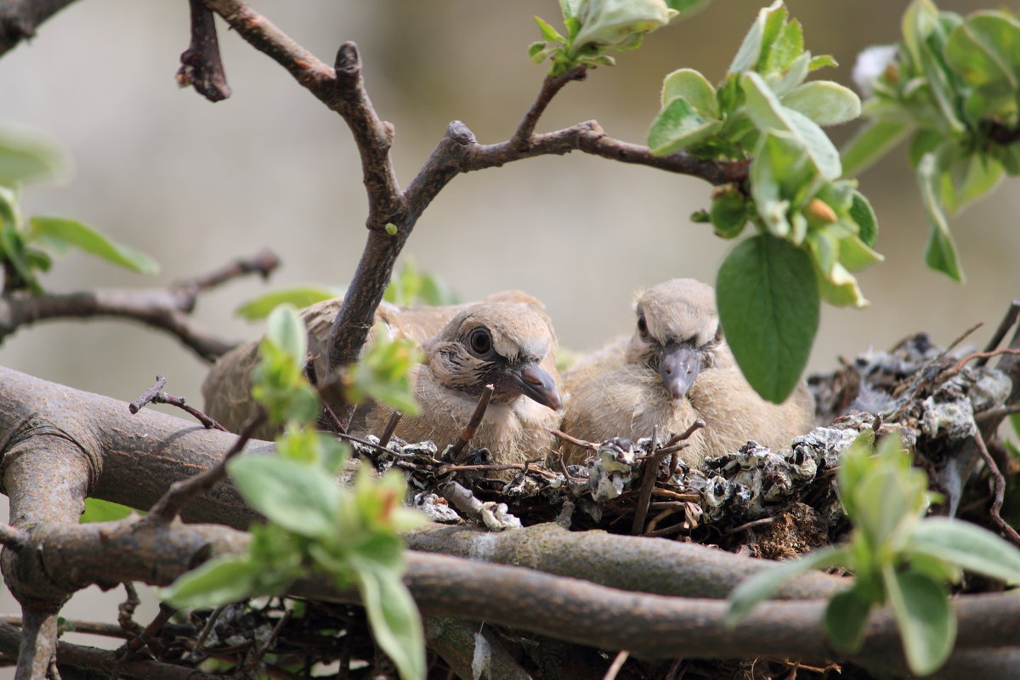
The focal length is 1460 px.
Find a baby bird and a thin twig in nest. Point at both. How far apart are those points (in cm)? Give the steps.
Baby bird: pixel (318, 325), depth ~ 59.0 cm
Thin twig in nest: pixel (172, 400), depth ~ 46.6 cm
Offset in the image plane ~ 4.0 cm
Depth offset = 59.0 - 46.6 = 12.4 cm
Straight-line distance = sqrt(offset in the image plane**2 + depth offset**2) = sqrt(4.0**2 + 12.4**2) = 13.0 cm
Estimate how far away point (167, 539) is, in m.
0.39
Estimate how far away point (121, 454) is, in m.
0.48
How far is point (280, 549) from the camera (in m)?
0.35
